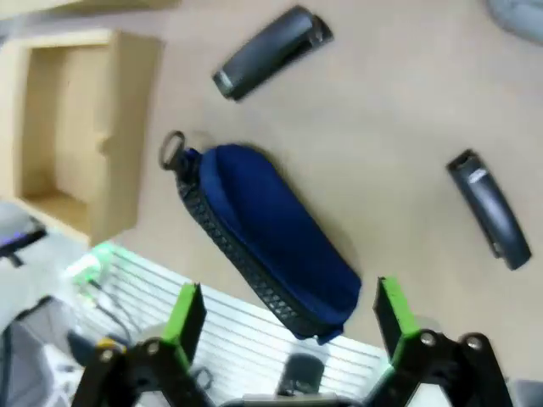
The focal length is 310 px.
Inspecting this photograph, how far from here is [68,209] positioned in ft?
1.200

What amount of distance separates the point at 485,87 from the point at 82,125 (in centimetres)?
49.1

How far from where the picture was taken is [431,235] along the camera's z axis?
11.13 inches

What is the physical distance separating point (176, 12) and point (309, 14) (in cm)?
17.2

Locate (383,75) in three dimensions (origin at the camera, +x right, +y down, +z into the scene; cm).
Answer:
(10.4, -12.5, 25.6)

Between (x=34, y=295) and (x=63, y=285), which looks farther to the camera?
(x=63, y=285)

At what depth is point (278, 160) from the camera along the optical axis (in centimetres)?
30.7

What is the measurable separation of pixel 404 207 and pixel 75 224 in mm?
375

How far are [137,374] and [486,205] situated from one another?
0.903ft

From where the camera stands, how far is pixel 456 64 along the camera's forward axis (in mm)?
231

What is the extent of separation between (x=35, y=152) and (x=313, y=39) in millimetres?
406

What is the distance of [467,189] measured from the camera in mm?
233

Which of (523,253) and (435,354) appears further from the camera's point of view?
(523,253)

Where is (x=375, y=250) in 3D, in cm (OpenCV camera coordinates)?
(10.6, 4.2, 30.4)

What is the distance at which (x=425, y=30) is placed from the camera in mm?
231

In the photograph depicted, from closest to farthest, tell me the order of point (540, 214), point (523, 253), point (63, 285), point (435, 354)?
point (435, 354)
point (523, 253)
point (540, 214)
point (63, 285)

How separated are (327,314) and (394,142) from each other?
168mm

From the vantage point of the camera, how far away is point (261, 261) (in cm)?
24.1

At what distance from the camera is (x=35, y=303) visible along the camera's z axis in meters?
0.467

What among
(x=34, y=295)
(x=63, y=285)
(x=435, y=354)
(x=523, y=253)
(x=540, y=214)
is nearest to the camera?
(x=435, y=354)

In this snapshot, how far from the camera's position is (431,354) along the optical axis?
93 millimetres

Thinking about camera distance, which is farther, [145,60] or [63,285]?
[63,285]

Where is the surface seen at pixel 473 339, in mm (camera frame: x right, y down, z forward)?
(76, 49, 91)
